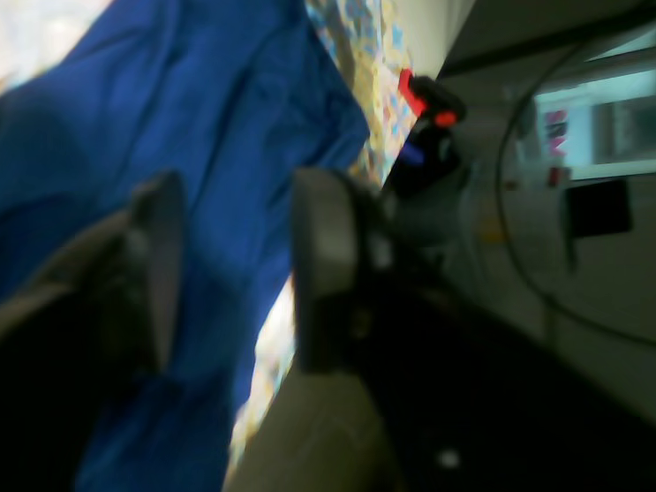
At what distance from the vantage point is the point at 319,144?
0.294 m

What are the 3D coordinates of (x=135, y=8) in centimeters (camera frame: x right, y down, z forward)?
(-8.0, -9.9, 18.6)

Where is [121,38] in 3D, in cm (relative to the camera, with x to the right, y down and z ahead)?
(-8.3, -8.4, 18.1)

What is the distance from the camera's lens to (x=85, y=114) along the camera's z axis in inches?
6.64

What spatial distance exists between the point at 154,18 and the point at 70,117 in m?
0.062

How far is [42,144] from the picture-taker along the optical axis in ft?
0.507

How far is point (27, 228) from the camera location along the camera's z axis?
0.152 metres

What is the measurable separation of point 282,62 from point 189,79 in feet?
0.221

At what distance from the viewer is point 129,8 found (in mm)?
184

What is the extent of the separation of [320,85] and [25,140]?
18.2cm

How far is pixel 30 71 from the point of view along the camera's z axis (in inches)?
6.13

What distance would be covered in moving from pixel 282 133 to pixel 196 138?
0.201ft

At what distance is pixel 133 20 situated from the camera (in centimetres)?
18.5

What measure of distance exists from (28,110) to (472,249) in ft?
8.996

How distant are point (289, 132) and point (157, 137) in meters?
0.089

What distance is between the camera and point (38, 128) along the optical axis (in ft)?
0.504

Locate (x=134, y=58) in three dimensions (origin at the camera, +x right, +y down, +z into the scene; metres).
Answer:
(-0.079, -0.077, 0.185)

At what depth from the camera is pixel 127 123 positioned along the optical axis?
0.186 m
